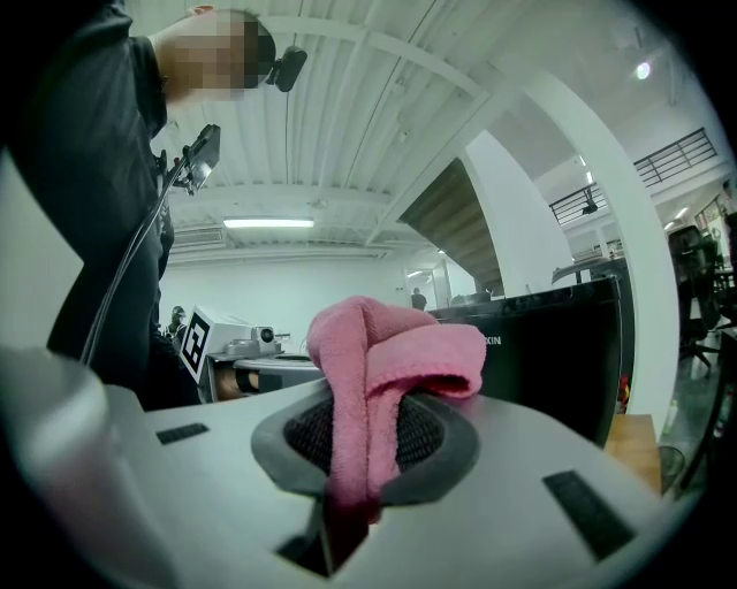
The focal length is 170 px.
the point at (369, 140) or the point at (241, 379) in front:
The point at (241, 379).
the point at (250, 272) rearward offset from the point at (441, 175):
1.21 meters.
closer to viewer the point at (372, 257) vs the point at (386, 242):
The point at (386, 242).
